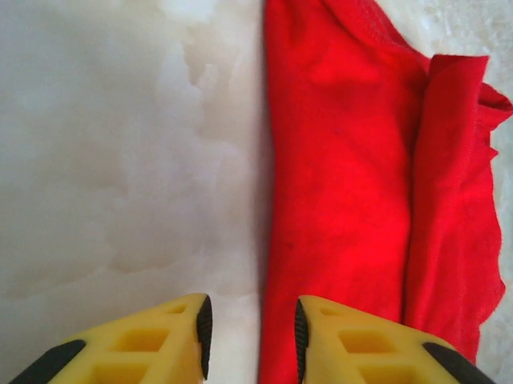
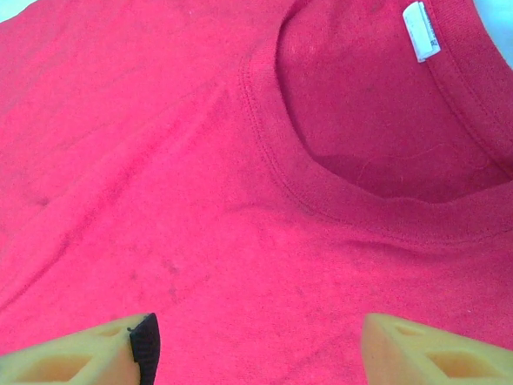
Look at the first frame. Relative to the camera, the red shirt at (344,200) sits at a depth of 13 centimeters.
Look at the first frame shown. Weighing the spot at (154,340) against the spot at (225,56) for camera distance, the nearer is the spot at (154,340).
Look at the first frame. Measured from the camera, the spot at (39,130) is 8 centimeters away.
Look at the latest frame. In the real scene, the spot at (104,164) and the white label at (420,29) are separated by 21 centimeters, point to point.
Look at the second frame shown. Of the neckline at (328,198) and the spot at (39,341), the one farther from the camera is the spot at (39,341).
